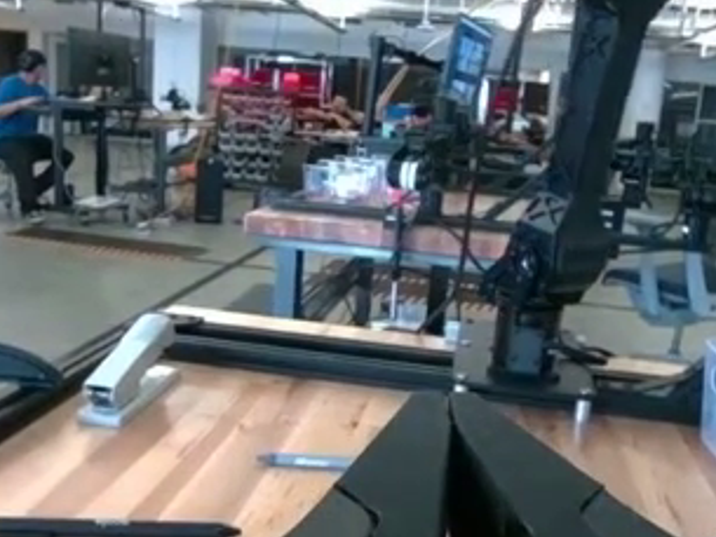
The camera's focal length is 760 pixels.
**Question:** I need to know which is nearer the camera, the surface at (454, 221) or the surface at (710, 467).
**Answer:** The surface at (710, 467).

**Question:** Check whether the surface at (437, 167) lies at a greater depth than the surface at (5, 31). (yes/no)
**Answer:** No.

**Question:** I want to know how far the surface at (674, 409) is from the camera. Use meters.
**Answer:** 0.65 m.

**Question:** What's the depth of the surface at (146, 19) in this frame? Use meters.
**Answer:** 5.10 m.

**Question:** Check: the surface at (113, 92) nearer than 2 m to camera? (yes/no)
**Answer:** No.

**Question:** dist the surface at (5, 31) to the surface at (146, 19)? Use meters.
**Answer:** 0.94 m.

**Question:** How far is it from the surface at (437, 167) over to the surface at (710, 467)? Use meters.
**Answer:** 1.23 m.

**Question:** Distance between the surface at (674, 409) and the surface at (113, 92) please
Use meters.
**Answer:** 4.97 m.

